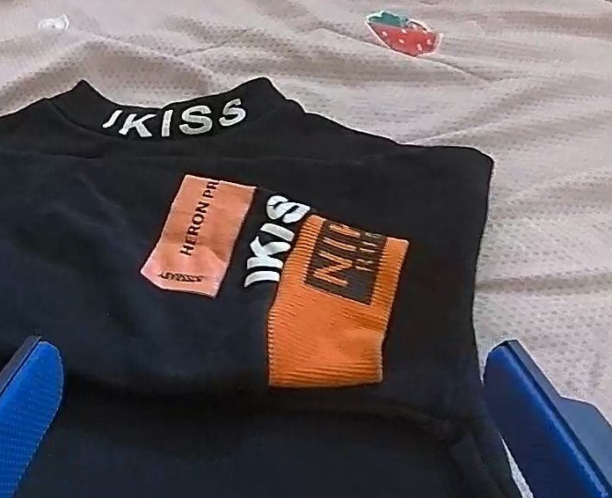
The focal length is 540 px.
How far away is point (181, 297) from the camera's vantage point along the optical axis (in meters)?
0.24

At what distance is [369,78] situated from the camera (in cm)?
37.0

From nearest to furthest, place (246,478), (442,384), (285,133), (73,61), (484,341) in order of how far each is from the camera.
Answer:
1. (246,478)
2. (442,384)
3. (484,341)
4. (285,133)
5. (73,61)

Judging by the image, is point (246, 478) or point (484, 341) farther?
point (484, 341)

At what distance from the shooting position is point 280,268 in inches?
9.89

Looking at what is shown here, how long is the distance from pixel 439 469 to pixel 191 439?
4.05 inches

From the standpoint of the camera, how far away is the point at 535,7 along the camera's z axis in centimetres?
41.5

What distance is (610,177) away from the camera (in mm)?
308

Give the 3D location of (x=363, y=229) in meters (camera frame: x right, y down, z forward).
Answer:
(0.029, -0.010, 0.270)

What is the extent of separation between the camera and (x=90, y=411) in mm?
215

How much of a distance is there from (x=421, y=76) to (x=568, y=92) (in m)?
0.12

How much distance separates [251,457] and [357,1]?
0.38 metres

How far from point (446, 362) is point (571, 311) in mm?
82

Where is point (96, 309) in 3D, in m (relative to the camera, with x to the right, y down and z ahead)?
(-0.096, 0.029, 0.234)

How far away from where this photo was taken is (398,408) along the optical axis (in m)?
0.22

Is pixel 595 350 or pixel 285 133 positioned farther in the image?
pixel 285 133

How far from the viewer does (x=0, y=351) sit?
21.6 centimetres
